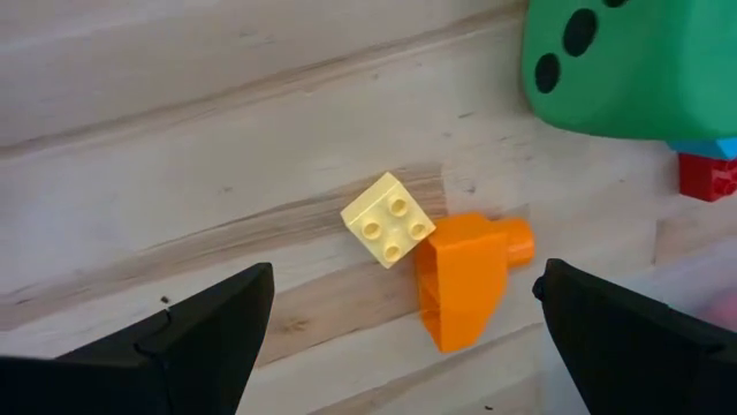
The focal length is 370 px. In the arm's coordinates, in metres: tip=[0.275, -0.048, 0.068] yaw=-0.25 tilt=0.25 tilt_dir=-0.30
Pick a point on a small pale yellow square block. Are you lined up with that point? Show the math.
Small pale yellow square block: at (387, 219)
Going straight down, the gripper lands at: (358, 203)
Offset right in the picture ≈ 0.012 m
Offset up in the picture ≈ -0.007 m
Picture right, in the arm's axes = (cos(yaw), sin(yaw)) = (cos(-0.25), sin(-0.25)) = (0.969, -0.247)
Picture up, in the arm's axes = (-sin(yaw), cos(yaw)) = (0.247, 0.969)
Move = offset right × picture right + offset up × picture up = 0.012 × (0.969, -0.247) + (-0.007) × (0.247, 0.969) = (0.010, -0.010) m
New position = tip + move = (0.275, -0.048) + (0.010, -0.010) = (0.285, -0.058) m
Length of the move = √(0.010² + (-0.010)²) = 0.014 m
Lined up (within 0.02 m)? 0.014 < 0.02, so yes
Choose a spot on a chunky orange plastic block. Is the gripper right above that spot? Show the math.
Chunky orange plastic block: at (462, 277)
Going straight down, the gripper lands at: (358, 203)
Offset right in the picture ≈ 0.046 m
Offset up in the picture ≈ -0.036 m
Picture right, in the arm's axes = (cos(yaw), sin(yaw)) = (cos(-0.25), sin(-0.25)) = (0.969, -0.247)
Picture up, in the arm's axes = (-sin(yaw), cos(yaw)) = (0.247, 0.969)
Move = offset right × picture right + offset up × picture up = 0.046 × (0.969, -0.247) + (-0.036) × (0.247, 0.969) = (0.036, -0.046) m
New position = tip + move = (0.275, -0.048) + (0.036, -0.046) = (0.311, -0.094) m
Length of the move = √(0.036² + (-0.046)²) = 0.058 m
Lined up (within 0.02 m)? 0.058 ≥ 0.02, so no
